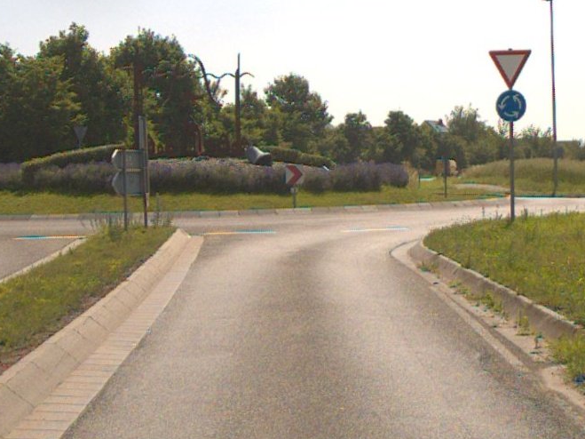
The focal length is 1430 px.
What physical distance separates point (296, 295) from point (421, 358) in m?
5.48

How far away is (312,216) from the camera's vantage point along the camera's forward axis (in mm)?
38617

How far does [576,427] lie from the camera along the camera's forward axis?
7229mm

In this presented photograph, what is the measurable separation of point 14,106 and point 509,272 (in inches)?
2418

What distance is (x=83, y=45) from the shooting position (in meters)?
80.0

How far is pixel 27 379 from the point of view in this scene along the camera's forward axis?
8.70m

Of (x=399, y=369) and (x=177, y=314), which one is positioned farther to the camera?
(x=177, y=314)

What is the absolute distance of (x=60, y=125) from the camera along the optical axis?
73.9 m

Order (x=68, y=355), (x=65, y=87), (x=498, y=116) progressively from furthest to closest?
(x=65, y=87) > (x=498, y=116) > (x=68, y=355)

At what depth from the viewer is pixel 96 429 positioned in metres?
7.15

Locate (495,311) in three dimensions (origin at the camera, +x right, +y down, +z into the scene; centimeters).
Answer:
(192, 82, 1347)

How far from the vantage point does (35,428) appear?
23.6 ft

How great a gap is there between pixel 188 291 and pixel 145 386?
7784 millimetres

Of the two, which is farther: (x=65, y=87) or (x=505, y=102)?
(x=65, y=87)

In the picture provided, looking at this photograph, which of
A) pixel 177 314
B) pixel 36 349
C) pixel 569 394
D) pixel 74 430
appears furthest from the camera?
pixel 177 314

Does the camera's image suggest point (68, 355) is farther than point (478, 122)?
No

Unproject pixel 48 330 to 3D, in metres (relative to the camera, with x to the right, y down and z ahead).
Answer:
(-1.76, 0.76, 10.43)

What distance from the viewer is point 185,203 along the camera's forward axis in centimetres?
4160

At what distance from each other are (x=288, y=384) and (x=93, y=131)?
70885mm

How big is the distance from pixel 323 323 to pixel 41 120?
6347 centimetres

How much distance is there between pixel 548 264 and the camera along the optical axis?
1689 centimetres

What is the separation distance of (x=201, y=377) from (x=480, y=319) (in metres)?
4.20

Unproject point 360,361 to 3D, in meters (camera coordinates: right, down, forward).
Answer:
(0.47, 0.93, 9.95)
